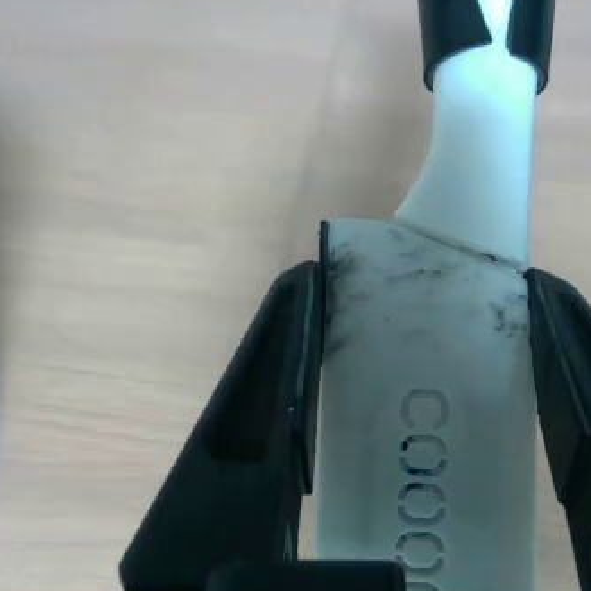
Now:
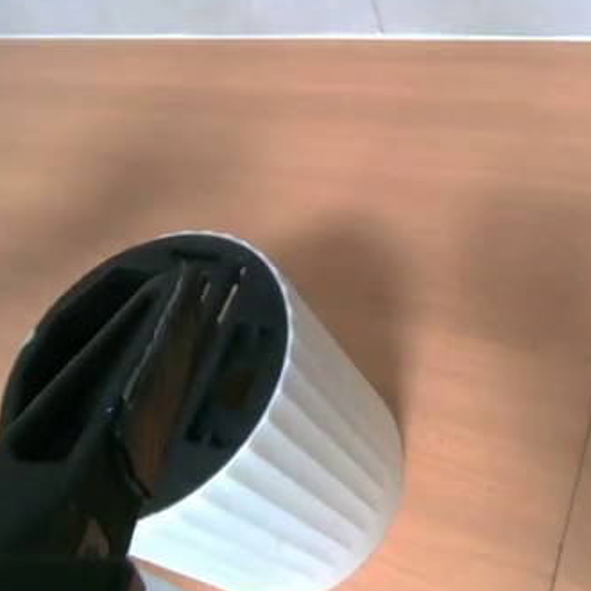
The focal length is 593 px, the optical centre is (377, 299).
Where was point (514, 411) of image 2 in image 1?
[169, 326]
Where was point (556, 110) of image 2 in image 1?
out of view
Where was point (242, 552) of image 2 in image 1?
out of view
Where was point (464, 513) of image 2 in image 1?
[83, 482]
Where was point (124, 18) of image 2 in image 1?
out of view
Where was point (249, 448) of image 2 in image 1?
out of view
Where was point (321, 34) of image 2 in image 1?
out of view
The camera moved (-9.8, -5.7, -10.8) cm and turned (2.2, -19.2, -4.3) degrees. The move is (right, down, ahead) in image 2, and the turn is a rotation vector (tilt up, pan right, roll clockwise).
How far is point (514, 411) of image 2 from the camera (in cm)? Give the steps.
In image 1: (169, 326)
Lens distortion: small
Without the rotation = (169, 326) rotated by (-2.2, 19.2, 4.3) degrees = (373, 339)
Shift in x = 373 − 514 = -141 px
Pixels from centre = 373 − 377 = -4 px
Depth = (focal length × move right − pixels from centre × move ahead) / shift = (593 × (-9.8) − (-4) × (-10.8)) / (-141) = (-5811.4 − 43.2) / (-141) = -5854.6 / (-141) = 41.5 cm
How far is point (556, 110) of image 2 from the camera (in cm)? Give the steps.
In image 1: out of view, so can't triangulate
Estimated depth ≈ 56.7 cm
